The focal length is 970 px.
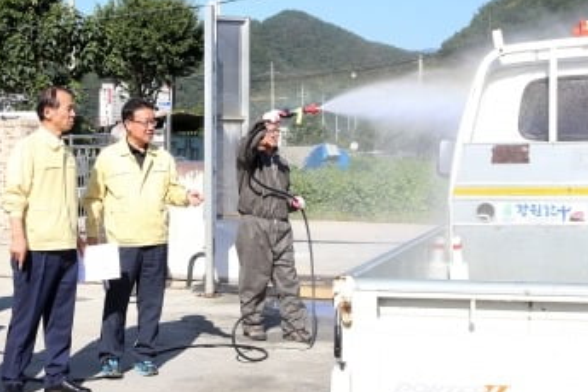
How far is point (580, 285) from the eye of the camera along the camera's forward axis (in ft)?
10.1

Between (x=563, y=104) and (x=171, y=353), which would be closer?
(x=563, y=104)

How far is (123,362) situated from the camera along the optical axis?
752cm

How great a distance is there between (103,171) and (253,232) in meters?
1.67

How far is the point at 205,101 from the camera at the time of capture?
34.3 ft

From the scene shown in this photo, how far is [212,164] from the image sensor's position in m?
10.3

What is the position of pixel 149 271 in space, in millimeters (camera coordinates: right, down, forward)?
(-1069, 560, 7125)

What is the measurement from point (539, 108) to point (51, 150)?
3.28 m

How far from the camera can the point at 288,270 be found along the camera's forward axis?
829cm

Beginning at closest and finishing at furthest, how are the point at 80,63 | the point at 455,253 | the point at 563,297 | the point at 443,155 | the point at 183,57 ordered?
the point at 563,297 → the point at 455,253 → the point at 443,155 → the point at 80,63 → the point at 183,57

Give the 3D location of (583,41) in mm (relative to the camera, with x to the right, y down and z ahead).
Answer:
(1874, -1001, 6408)

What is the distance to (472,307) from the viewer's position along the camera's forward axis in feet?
10.2

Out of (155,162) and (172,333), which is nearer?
(155,162)

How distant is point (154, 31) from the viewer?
123 feet

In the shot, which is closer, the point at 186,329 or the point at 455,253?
the point at 455,253

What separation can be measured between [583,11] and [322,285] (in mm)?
37528

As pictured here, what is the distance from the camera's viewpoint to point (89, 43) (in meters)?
33.2

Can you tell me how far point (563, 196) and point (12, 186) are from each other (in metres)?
3.48

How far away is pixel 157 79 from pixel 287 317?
31554 millimetres

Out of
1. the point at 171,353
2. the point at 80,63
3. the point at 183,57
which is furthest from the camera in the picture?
the point at 183,57

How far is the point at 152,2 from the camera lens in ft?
126

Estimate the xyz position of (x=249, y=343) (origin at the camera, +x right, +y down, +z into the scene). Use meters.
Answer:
(-0.38, 1.26, 8.29)

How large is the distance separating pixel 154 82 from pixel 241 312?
30.9 meters
